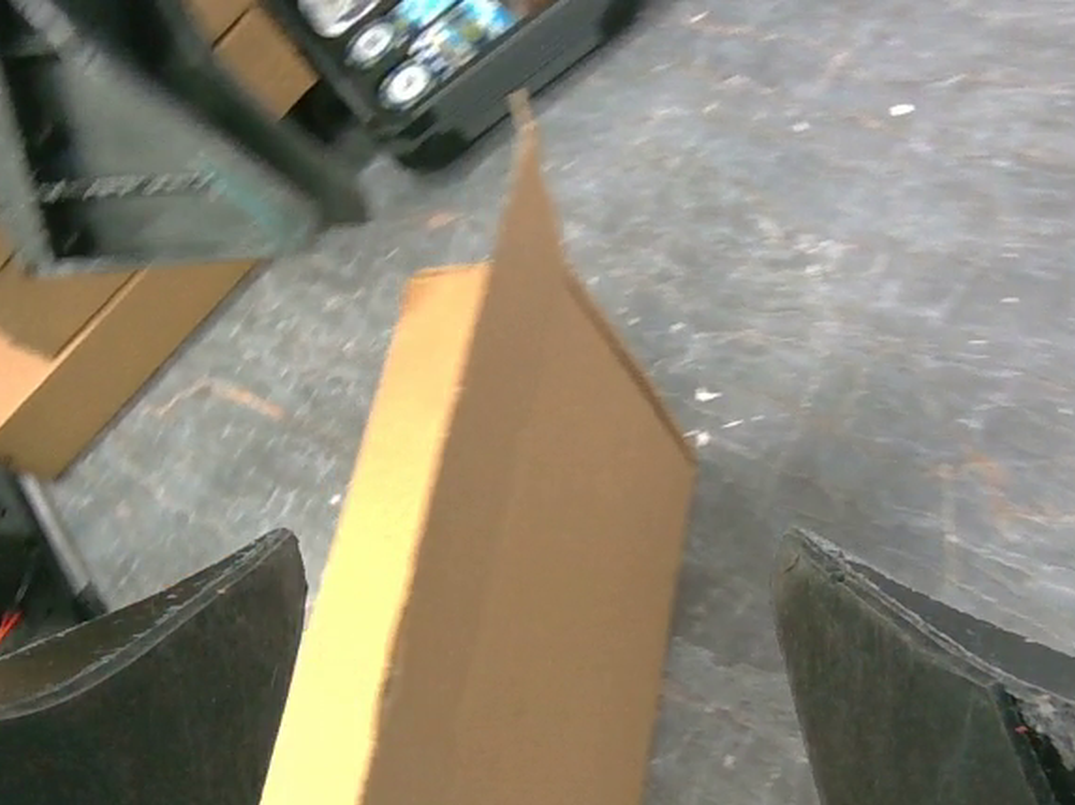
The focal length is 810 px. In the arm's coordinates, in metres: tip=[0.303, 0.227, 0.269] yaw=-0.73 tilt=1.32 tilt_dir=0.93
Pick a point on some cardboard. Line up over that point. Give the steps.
Cardboard: pixel (457, 772)
Where the gripper would land: (717, 701)
Offset right in the image ≈ -0.055 m
Offset up in the image ≈ -0.036 m
Image right, in the arm's axes = (cos(yaw), sin(yaw)) = (cos(-0.73), sin(-0.73)) = (0.745, -0.667)
Image up, in the arm's axes = (-sin(yaw), cos(yaw)) = (0.667, 0.745)
Move = offset right × image right + offset up × image up = -0.055 × (0.745, -0.667) + (-0.036) × (0.667, 0.745) = (-0.065, 0.010) m
New position = tip + move = (0.303, 0.227) + (-0.065, 0.010) = (0.238, 0.237) m
Distance to move = √((-0.065)² + 0.010²) = 0.066 m
Lined up already (within 0.02 m)? 0.066 ≥ 0.02, so no
